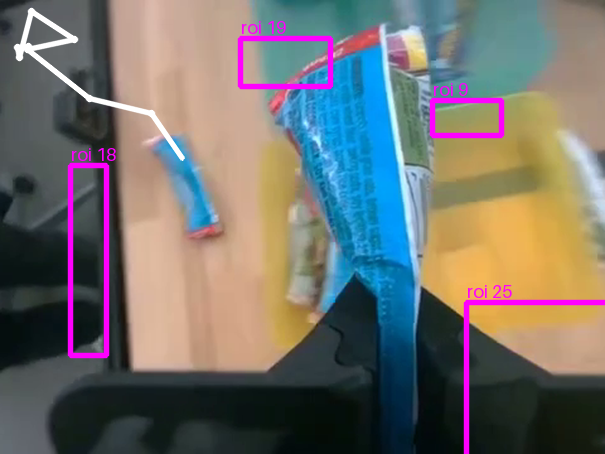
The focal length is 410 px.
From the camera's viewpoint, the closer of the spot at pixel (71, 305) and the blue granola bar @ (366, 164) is the blue granola bar @ (366, 164).
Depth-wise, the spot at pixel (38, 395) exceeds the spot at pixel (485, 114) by 0.97 m.
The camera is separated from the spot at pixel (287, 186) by 0.43 m.
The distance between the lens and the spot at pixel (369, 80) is 0.09 m.
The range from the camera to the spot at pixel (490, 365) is 0.06 m.
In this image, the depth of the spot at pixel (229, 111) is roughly 0.47 m.
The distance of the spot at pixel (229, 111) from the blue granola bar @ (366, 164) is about 0.42 m.
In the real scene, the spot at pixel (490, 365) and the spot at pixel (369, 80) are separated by 0.06 m, point to point.
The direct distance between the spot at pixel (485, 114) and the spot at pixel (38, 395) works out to 1.55 m.
